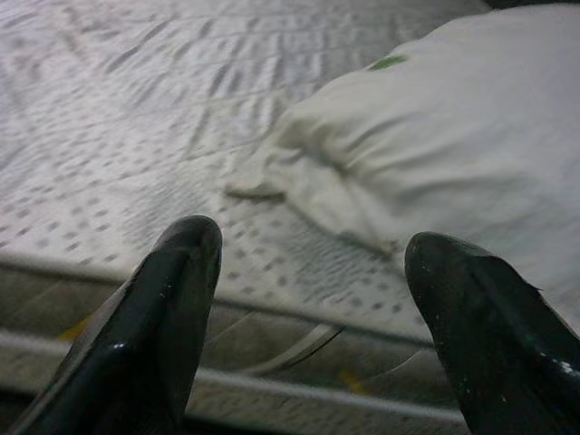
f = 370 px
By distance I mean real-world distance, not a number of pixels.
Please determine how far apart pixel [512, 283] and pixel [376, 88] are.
About 29.3cm.

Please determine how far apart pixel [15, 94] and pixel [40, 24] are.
About 22.7cm.

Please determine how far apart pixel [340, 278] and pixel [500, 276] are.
About 24.2cm.

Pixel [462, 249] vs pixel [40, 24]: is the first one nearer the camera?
Yes.

